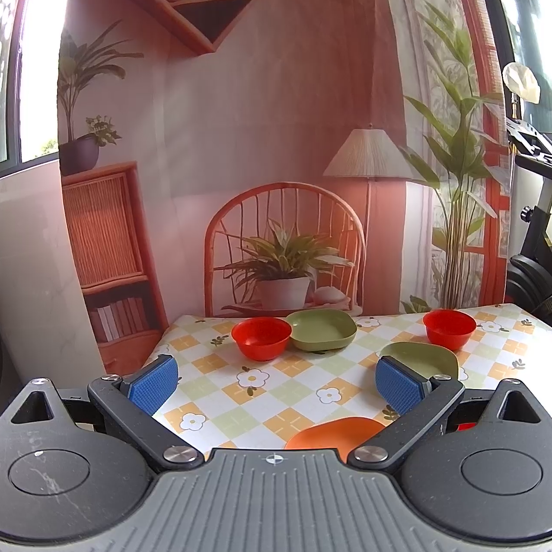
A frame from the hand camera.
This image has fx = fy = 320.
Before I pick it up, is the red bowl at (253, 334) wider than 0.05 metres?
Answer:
Yes.
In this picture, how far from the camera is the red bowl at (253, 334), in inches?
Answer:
Roughly 26.6 inches.
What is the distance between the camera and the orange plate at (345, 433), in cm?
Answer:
That's 41.0 centimetres.
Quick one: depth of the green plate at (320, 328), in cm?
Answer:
About 72.7 centimetres.
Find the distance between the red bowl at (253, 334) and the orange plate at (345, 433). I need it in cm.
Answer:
About 31.9 centimetres apart.
